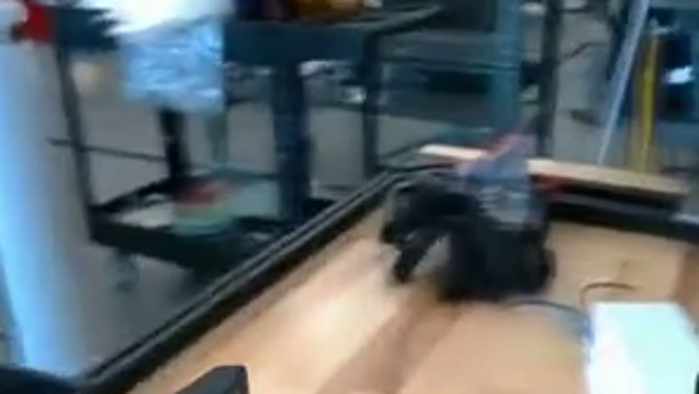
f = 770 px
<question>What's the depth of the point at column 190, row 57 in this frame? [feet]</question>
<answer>6.8 ft</answer>
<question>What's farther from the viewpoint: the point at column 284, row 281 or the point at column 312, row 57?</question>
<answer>the point at column 312, row 57</answer>
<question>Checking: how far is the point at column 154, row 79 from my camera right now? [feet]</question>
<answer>7.1 ft</answer>
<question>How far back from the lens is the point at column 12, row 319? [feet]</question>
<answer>6.3 ft</answer>
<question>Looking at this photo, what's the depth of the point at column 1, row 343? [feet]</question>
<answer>7.5 ft</answer>
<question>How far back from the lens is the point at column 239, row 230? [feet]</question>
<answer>7.8 ft</answer>
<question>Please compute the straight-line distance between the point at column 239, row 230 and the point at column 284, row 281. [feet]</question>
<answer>5.8 ft</answer>
